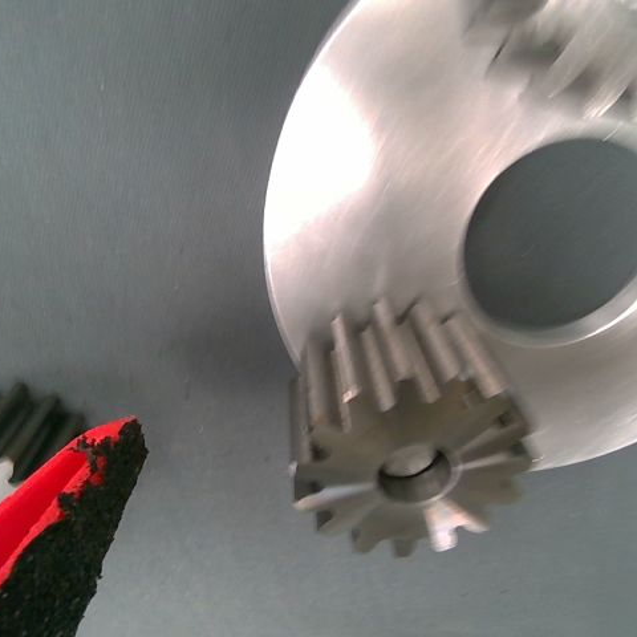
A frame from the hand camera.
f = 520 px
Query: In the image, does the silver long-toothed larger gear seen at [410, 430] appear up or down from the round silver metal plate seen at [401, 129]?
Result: down
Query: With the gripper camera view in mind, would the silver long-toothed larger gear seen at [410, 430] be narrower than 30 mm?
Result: no
